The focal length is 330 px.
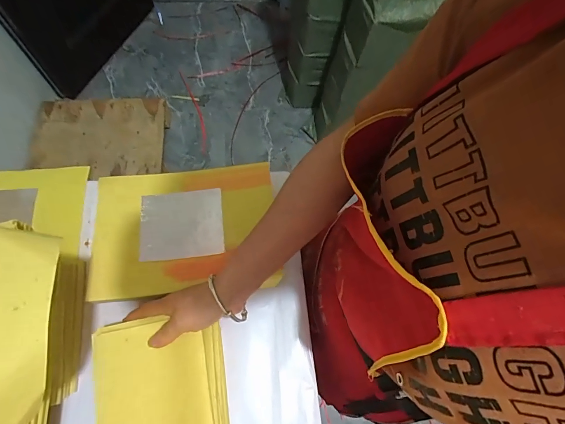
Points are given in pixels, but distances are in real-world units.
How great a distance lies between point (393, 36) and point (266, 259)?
1.023 m

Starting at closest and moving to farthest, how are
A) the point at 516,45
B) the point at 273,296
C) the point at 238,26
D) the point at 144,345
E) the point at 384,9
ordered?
the point at 516,45, the point at 144,345, the point at 273,296, the point at 384,9, the point at 238,26

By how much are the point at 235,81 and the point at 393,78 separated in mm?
1682

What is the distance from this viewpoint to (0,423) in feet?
0.700

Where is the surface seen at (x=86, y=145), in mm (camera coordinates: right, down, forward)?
(-863, -293, 1444)

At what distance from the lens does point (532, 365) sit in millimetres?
159

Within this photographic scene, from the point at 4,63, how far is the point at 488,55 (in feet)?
6.346

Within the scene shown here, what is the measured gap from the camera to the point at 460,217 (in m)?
0.191

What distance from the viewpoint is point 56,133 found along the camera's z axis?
1.404 metres

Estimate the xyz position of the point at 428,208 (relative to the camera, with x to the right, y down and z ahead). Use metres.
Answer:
(0.093, -0.002, 0.209)

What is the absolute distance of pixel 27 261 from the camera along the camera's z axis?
0.765 feet

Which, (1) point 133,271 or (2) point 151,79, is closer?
(1) point 133,271

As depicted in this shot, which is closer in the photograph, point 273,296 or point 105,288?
point 105,288

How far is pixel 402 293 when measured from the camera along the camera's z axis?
0.776 feet

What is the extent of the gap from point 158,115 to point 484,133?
1.657 metres

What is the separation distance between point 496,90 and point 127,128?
1507mm

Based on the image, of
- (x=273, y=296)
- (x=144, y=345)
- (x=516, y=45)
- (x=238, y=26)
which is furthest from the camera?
(x=238, y=26)

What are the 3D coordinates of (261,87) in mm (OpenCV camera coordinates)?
(-119, -686, 1807)

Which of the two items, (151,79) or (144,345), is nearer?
(144,345)

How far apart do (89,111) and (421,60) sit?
1603mm

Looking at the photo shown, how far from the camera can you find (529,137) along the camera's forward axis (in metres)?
0.159

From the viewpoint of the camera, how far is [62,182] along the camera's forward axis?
51.7cm

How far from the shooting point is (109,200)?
0.420 metres
